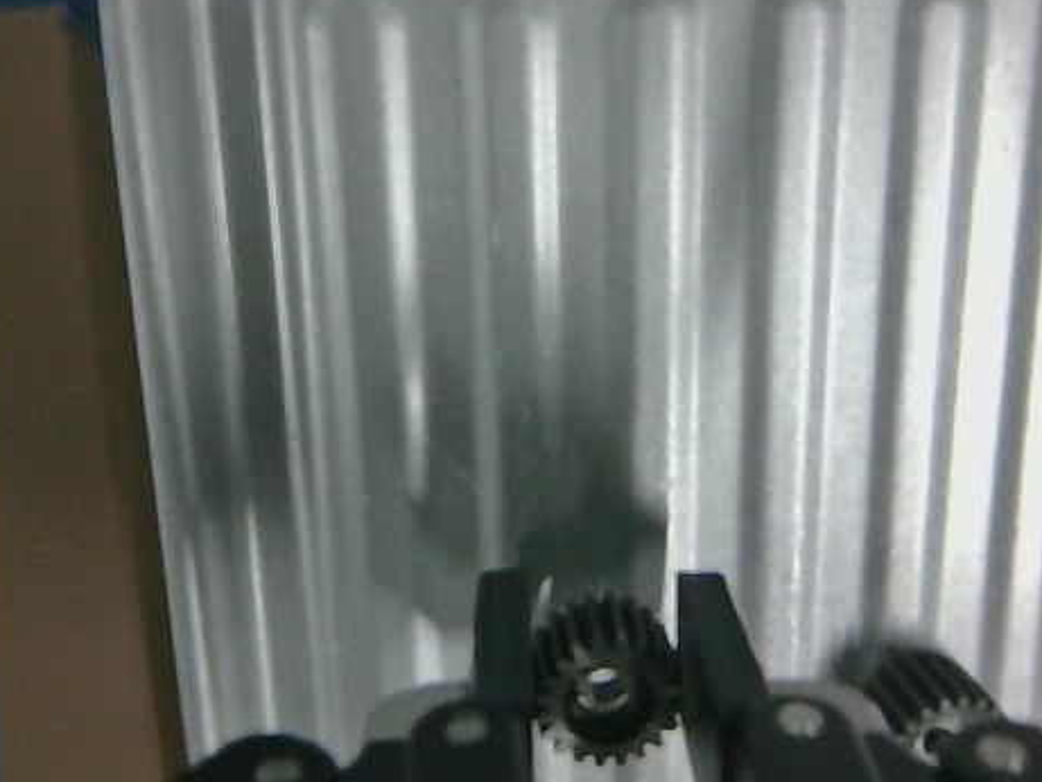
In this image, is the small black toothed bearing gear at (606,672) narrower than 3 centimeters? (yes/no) yes
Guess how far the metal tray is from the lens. It's 15.3 centimeters away.
